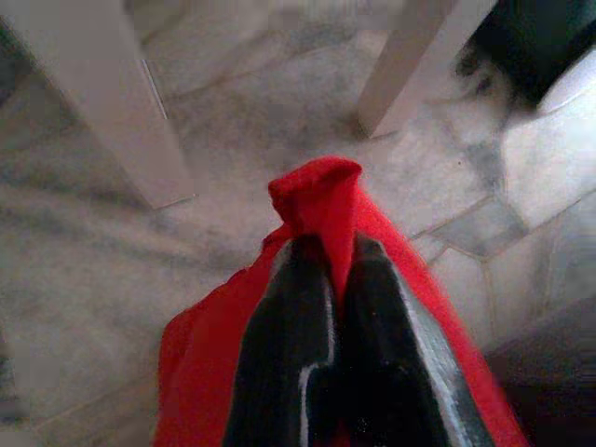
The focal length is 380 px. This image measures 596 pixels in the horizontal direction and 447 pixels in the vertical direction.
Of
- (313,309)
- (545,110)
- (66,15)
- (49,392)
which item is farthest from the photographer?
(545,110)

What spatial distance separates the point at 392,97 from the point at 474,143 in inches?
9.28

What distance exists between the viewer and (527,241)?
621 mm

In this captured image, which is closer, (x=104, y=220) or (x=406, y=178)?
(x=104, y=220)

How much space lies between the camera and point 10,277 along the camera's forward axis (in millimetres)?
496

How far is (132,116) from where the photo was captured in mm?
312

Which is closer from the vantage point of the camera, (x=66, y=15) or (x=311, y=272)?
(x=311, y=272)

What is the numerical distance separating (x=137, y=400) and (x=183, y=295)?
14.1cm

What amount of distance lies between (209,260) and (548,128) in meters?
0.65

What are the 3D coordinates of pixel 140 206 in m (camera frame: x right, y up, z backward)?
(-0.229, 0.024, -0.536)

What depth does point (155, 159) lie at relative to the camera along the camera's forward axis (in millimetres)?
398

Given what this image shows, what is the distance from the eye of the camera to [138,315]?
503 millimetres

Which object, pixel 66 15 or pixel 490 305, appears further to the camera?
pixel 490 305

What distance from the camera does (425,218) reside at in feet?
1.97

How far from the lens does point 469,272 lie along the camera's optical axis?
59.1 cm

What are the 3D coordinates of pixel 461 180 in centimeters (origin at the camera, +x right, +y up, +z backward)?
(26.7, 7.2, -63.0)

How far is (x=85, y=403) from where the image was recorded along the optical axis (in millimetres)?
471

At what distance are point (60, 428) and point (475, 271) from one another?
0.61 metres

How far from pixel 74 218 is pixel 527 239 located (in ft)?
2.29

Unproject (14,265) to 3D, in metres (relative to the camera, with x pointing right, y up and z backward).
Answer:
(-0.381, -0.057, -0.500)

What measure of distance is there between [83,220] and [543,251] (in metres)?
0.71

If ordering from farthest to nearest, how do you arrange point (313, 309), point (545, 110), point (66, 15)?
point (545, 110) > point (66, 15) > point (313, 309)

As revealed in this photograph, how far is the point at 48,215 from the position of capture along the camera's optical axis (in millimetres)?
519
